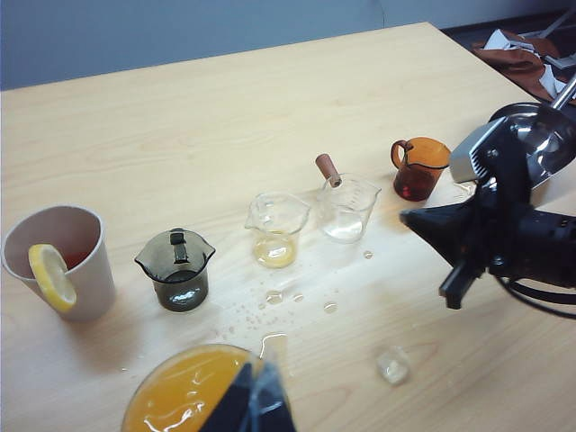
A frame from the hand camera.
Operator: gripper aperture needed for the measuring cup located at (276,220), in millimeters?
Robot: Approx. 63 millimeters
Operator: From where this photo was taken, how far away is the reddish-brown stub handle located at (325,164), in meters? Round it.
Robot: Approx. 0.50 meters
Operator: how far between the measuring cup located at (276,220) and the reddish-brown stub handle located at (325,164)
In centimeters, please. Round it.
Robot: Approx. 9 centimeters
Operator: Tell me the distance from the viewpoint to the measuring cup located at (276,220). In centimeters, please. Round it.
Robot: Approx. 49 centimeters
